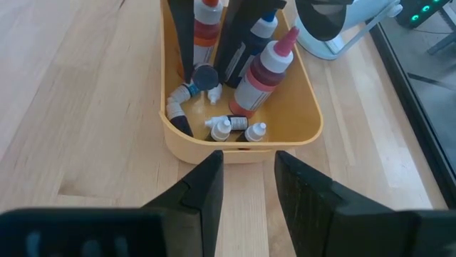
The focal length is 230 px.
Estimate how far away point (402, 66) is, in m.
0.452
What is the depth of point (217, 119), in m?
0.252
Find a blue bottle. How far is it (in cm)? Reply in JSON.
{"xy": [252, 46], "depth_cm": 24.2}
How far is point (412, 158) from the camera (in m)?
0.356
